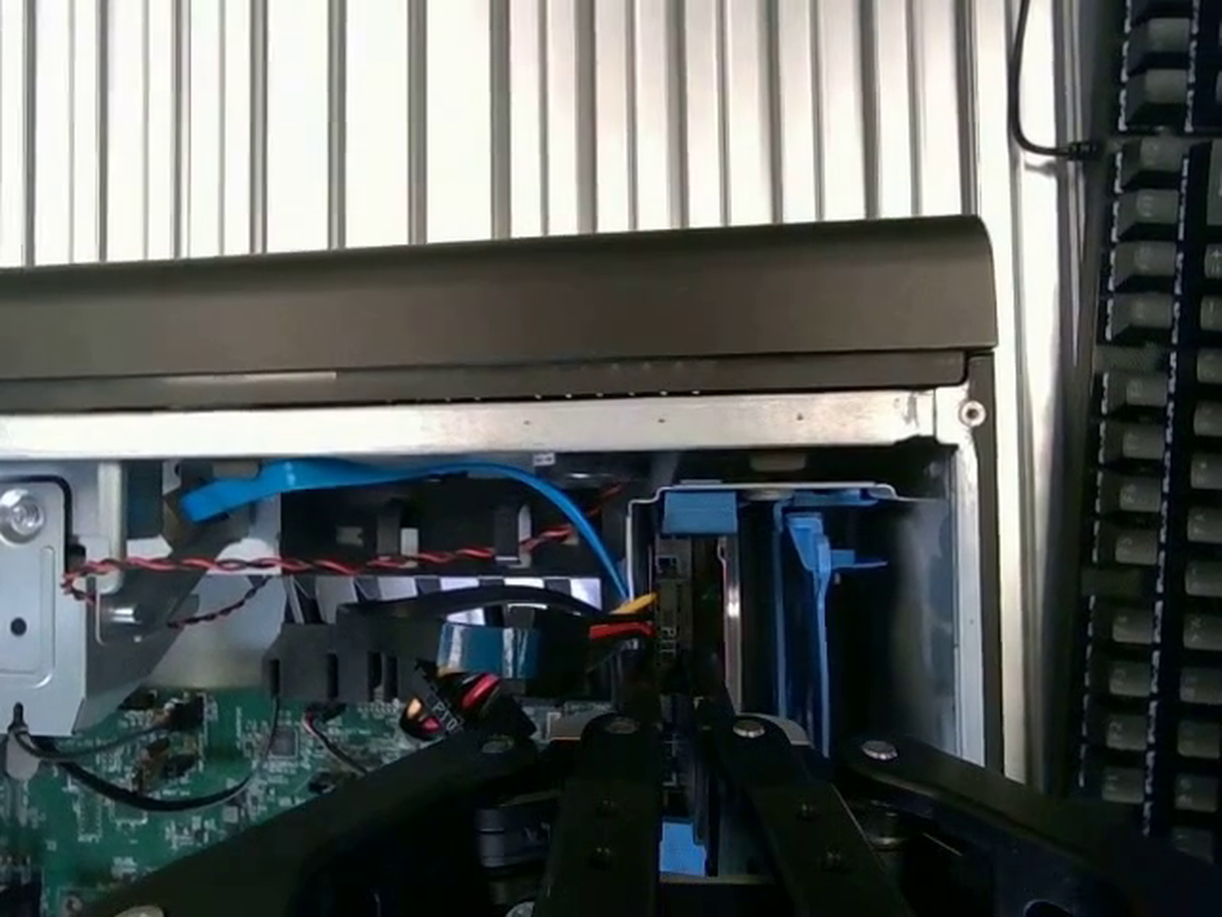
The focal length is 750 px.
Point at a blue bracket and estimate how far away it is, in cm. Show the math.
Pixel: (697, 512)
Opposite edges: (663, 513), (736, 513)
Size in the image = 736 - 663 = 73 px
Real size ≈ 1.6 cm
Distance = focal length × real size / size in the image = 750 × 1.6 / 73 = 16.4 cm
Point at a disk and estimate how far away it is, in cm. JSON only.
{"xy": [673, 595], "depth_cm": 17.3}
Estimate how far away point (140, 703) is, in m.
0.34
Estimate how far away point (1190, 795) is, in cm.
26.7
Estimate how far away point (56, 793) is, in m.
0.34
